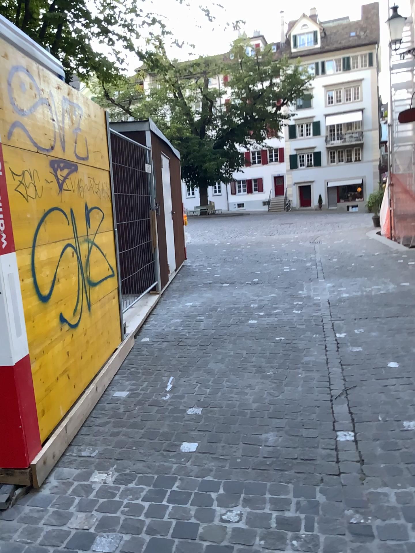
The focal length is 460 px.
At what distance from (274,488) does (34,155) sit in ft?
6.80

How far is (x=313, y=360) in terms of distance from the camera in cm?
370

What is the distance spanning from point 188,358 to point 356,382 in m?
1.38

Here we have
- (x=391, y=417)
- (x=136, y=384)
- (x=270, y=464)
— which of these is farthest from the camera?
(x=136, y=384)

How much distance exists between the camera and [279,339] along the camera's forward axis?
13.8 feet

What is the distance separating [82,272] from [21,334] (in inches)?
39.2

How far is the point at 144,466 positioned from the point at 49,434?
528mm

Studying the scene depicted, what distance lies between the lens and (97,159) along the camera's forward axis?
3520mm

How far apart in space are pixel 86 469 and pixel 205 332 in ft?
7.44

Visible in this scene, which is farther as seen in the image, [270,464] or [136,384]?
[136,384]

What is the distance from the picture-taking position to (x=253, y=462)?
93.8 inches

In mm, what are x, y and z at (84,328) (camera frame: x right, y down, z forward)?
(-823, 390, 3086)

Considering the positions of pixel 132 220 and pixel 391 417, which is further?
pixel 132 220

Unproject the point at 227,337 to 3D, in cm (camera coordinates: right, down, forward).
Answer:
(19, 63, 434)

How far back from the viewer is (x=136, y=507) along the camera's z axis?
78.5 inches

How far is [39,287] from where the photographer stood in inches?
94.7

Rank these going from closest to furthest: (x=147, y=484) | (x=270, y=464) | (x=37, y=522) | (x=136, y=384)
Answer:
(x=37, y=522)
(x=147, y=484)
(x=270, y=464)
(x=136, y=384)

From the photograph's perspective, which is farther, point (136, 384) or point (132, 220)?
point (132, 220)

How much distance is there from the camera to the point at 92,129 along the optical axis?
3.44m

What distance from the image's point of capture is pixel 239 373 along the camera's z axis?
3504 millimetres

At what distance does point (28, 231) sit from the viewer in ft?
7.52

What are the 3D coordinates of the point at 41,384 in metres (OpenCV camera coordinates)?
(-0.86, 0.59, 2.39)

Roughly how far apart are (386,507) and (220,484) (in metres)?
0.74
